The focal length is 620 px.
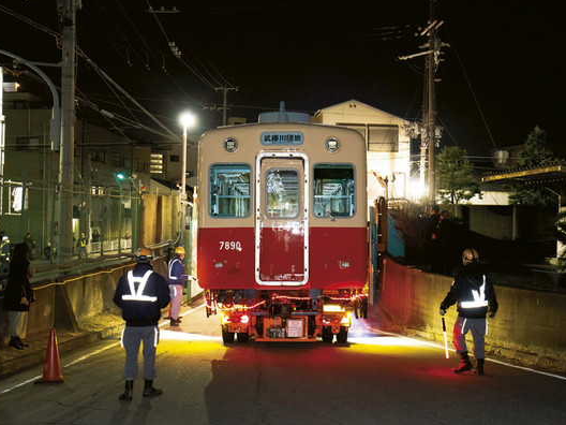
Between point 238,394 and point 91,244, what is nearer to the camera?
point 238,394

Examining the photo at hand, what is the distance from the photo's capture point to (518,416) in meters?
6.20

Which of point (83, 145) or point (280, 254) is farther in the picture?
point (83, 145)

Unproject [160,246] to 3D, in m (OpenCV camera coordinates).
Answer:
(-4.34, 1.19, 22.26)

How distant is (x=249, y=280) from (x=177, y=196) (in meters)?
17.8

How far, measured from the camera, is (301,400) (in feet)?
22.3

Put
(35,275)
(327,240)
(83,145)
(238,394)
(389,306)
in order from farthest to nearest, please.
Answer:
(83,145) > (389,306) > (35,275) > (327,240) > (238,394)

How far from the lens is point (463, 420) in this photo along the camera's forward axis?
238 inches

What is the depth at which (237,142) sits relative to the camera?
9.79 metres

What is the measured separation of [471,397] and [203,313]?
9.79 meters

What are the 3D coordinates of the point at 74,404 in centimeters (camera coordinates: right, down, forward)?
(-226, 208, 688)

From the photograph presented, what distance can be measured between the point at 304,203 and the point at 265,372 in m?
2.73

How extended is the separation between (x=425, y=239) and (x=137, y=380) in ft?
51.8

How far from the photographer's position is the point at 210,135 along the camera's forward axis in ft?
32.3

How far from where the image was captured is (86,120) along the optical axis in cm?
4681

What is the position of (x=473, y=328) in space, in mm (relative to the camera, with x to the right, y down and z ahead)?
(2549, 1558, 8316)

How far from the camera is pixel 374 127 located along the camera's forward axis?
47.2 meters

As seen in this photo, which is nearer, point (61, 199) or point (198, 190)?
point (198, 190)

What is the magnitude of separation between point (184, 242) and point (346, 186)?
16.9 meters

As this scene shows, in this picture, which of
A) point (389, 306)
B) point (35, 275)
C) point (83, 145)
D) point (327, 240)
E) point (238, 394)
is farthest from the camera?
point (83, 145)

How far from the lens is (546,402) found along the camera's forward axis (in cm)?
675

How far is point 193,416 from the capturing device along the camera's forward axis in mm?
6205

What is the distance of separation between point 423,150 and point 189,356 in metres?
23.9
